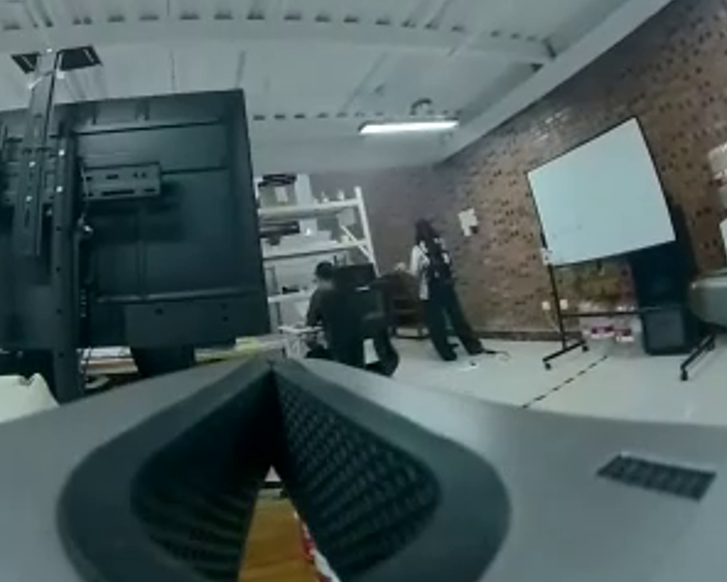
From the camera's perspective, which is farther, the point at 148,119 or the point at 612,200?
the point at 612,200

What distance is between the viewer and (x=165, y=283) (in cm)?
83.0

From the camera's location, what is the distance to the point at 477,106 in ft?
14.518

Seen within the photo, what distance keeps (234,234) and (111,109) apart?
531 millimetres

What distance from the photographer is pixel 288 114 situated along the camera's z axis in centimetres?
377.8

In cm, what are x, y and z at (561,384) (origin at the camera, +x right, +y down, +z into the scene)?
(155.5, 78.3, 301.4)

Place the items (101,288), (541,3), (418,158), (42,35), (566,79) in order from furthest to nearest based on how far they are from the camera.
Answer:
(418,158) > (566,79) > (541,3) > (42,35) > (101,288)

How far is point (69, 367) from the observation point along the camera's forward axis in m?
0.652

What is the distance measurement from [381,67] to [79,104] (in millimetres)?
3109

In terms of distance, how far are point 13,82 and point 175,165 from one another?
9.141 ft

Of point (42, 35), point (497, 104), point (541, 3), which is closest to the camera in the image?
point (42, 35)

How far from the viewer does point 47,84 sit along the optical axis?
635 mm

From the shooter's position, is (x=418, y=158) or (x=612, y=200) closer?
(x=612, y=200)

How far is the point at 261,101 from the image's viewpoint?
3.344 m

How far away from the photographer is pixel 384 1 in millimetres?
2209

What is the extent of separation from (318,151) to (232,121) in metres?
3.687

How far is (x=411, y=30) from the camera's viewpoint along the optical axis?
262.3 centimetres

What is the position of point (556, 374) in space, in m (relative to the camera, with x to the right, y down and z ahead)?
(1.634, 0.759, 3.259)

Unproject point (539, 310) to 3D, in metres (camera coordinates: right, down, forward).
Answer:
(2.031, 0.292, 4.442)

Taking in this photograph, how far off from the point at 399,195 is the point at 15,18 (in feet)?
16.586

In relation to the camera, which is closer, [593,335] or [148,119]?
[148,119]

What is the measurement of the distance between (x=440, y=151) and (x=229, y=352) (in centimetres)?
410.7

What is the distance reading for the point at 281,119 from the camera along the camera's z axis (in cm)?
381.3
